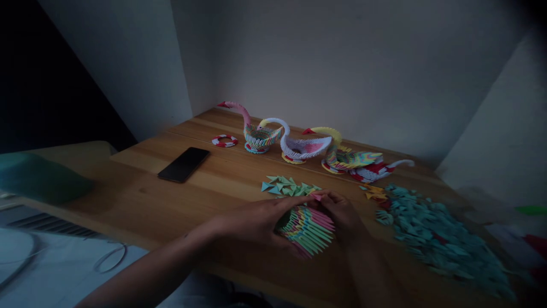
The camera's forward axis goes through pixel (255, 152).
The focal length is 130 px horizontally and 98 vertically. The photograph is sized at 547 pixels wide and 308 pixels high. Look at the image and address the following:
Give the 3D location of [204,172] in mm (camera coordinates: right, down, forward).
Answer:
(-154, 78, 402)

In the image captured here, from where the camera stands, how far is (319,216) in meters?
0.22

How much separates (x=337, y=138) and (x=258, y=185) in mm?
309

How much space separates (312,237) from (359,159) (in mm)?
408

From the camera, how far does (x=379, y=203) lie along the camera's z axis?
1.344 ft

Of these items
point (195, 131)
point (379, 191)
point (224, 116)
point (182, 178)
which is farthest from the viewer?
point (224, 116)

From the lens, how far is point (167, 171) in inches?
15.09

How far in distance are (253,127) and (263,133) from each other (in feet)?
0.18

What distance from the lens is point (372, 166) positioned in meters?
0.46

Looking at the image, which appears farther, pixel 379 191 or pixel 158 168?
pixel 379 191

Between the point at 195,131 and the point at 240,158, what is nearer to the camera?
the point at 240,158

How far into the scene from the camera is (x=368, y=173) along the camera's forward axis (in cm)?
47.0

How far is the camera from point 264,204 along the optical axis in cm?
23.1

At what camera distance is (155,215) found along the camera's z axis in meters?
0.28

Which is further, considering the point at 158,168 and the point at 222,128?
the point at 222,128

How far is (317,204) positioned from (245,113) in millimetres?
381

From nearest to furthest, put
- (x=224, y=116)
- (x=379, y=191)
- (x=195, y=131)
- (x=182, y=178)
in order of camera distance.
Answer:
(x=182, y=178), (x=379, y=191), (x=195, y=131), (x=224, y=116)

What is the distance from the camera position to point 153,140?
494 mm

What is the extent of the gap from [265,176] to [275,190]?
0.230 feet

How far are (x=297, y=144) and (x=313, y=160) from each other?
0.390 feet

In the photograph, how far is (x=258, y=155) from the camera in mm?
518

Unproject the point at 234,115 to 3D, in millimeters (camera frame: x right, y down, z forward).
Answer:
(-118, -277, 744)

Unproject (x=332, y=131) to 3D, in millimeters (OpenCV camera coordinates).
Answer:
(227, -86, 398)
